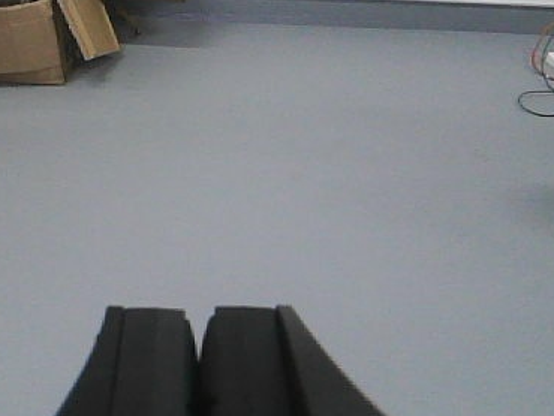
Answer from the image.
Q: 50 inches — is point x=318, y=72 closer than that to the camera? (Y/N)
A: N
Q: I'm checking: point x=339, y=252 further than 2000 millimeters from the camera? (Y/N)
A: N
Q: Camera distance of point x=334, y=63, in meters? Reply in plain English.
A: The camera sees point x=334, y=63 at a depth of 2.360 meters.
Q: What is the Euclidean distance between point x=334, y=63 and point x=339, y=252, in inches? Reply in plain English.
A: The segment joining point x=334, y=63 and point x=339, y=252 has a length of 37.3 inches.
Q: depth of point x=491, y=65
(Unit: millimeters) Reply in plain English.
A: Point x=491, y=65 lies at roughly 2423 millimeters from the camera.
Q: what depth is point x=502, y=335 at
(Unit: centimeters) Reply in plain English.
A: In this image, the depth of point x=502, y=335 is roughly 143.5 centimeters.
